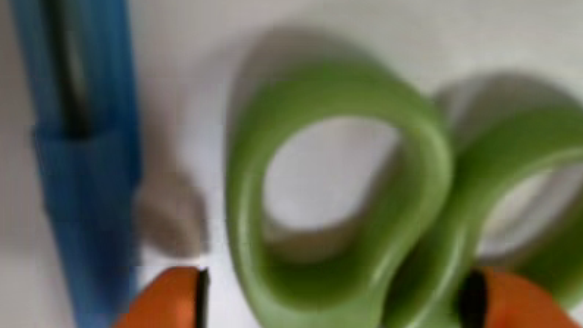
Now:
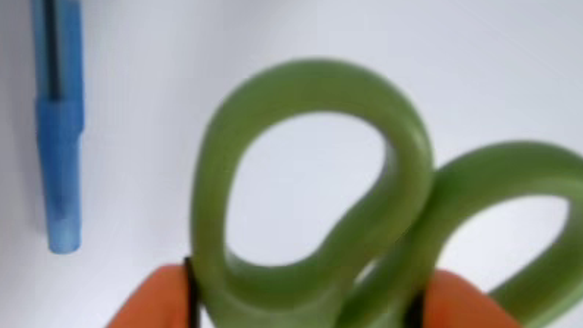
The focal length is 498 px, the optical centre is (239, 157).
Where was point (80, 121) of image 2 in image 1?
[130, 167]
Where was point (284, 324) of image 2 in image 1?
moved
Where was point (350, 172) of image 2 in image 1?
out of view
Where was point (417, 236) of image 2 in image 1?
on the gripper
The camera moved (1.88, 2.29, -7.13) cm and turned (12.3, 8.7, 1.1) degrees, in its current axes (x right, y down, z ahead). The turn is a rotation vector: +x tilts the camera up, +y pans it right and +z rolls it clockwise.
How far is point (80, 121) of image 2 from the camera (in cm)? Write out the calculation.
Same point in image 1: (130, 167)
Lens distortion: small
Without the rotation = (130, 167) rotated by (-12.3, -8.7, -1.1) degrees = (44, 282)
Disparity in y = 282 - 121 = 161 px
Pixels from centre = 282 - 157 = 125 px
Depth = (focal length × move down - pixels from centre × move ahead) / disparity = (498 × 2.29 - 125 × (-7.13)) / 161 = (1140.42 - (-891.25)) / 161 = 2031.67 / 161 = 12.6 cm
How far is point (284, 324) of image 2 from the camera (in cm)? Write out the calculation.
Same point in image 1: it moved, so can't triangulate
Depth ≈ 9.1 cm
